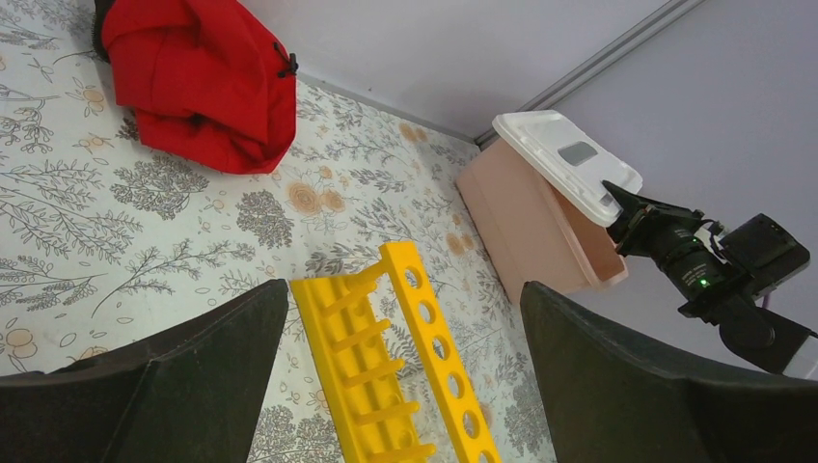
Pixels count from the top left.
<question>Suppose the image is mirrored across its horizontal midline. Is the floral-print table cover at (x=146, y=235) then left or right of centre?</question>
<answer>left</answer>
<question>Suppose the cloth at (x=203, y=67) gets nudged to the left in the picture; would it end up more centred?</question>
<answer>no</answer>
